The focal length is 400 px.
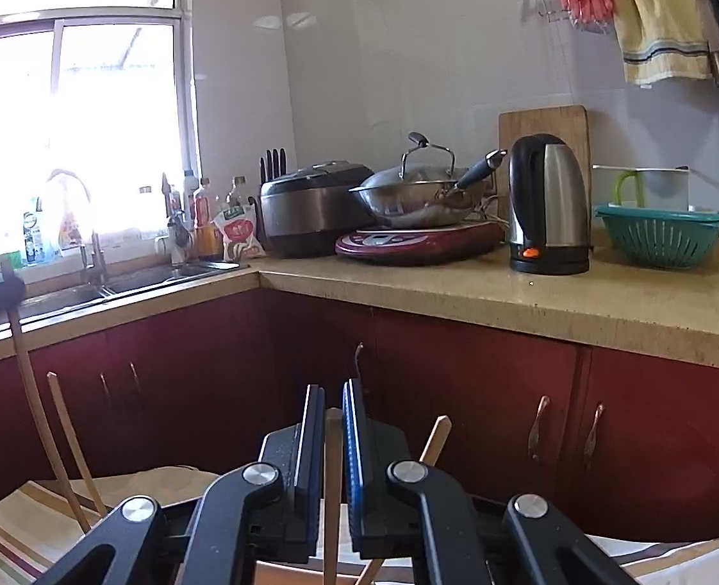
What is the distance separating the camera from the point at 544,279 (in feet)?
1.838

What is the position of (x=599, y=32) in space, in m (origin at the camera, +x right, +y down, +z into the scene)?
(0.592, -0.623, 0.656)

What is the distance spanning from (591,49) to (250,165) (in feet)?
4.208

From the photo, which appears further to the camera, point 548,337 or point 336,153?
point 336,153

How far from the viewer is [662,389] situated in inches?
13.66

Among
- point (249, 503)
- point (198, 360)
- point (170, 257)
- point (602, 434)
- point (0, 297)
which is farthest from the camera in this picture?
point (170, 257)

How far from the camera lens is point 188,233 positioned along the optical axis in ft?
3.900

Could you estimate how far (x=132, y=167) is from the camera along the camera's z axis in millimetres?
1229

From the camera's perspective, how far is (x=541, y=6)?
0.752m

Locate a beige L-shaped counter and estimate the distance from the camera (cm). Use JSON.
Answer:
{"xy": [663, 310], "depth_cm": 36.9}

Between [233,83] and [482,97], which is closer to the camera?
[482,97]

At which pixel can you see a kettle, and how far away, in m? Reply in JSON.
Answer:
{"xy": [547, 203], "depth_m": 0.560}

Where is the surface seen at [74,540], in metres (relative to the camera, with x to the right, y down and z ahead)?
(-0.325, 0.289, 0.294)

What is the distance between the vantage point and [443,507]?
6.5 centimetres

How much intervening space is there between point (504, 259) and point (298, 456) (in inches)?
29.01

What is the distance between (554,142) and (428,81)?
67.1 cm

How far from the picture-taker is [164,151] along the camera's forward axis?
1316mm

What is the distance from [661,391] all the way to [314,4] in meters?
1.727

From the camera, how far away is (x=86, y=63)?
103.2 centimetres
